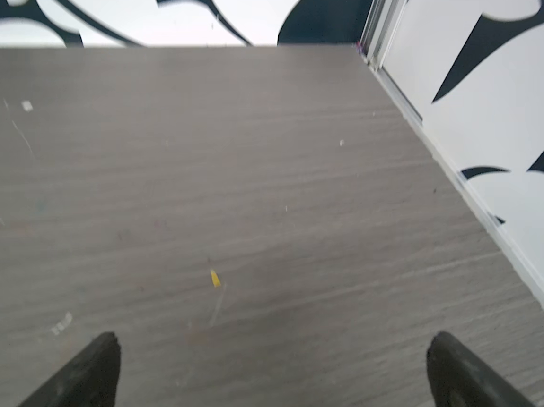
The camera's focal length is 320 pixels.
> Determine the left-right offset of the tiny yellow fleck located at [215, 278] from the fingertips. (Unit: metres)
0.040 m left
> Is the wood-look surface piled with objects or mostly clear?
It is mostly clear, with just a few small flecks and marks on it.
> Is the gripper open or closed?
The gripper is open, with its two dark fingers spread wide apart.
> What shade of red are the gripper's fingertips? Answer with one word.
Black
